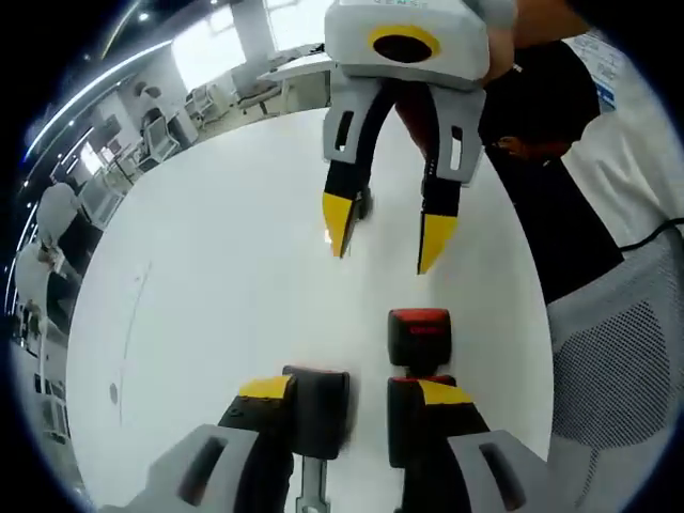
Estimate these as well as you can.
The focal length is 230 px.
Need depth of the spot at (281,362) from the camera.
0.185 m
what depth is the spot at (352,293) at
0.210 m
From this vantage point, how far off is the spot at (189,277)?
0.240 m
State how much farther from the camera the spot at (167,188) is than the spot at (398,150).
0.062 m
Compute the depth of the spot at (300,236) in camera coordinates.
0.247 m
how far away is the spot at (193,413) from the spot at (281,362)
0.123 m
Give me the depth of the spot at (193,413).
0.160 m
